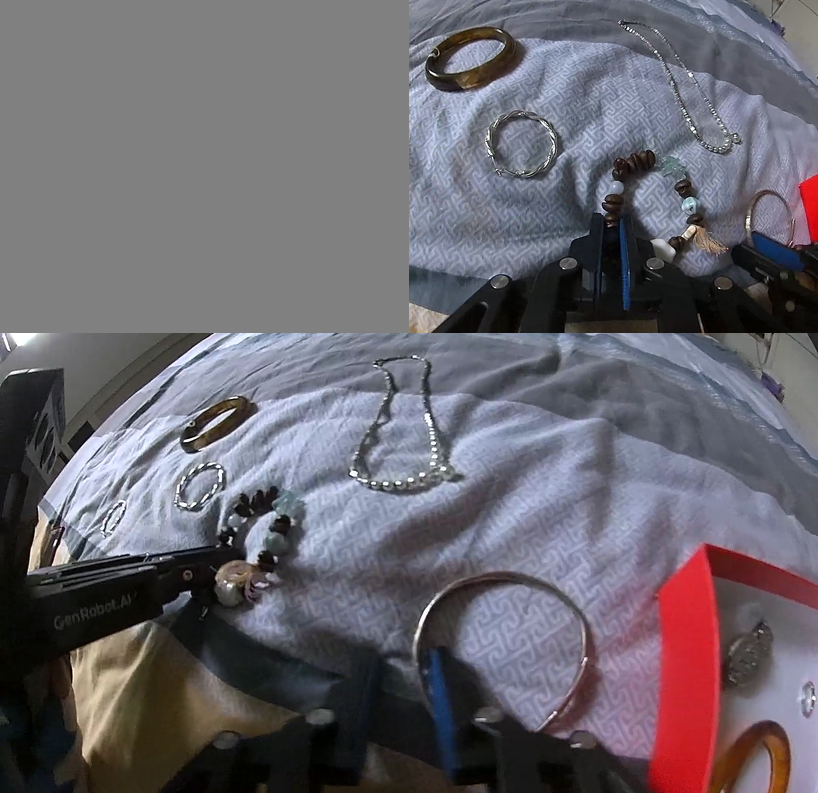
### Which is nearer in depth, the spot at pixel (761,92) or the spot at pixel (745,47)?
The spot at pixel (761,92) is nearer.

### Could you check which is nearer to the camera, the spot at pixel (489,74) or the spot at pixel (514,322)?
The spot at pixel (514,322) sits closer.

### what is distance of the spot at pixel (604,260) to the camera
9.6 centimetres.

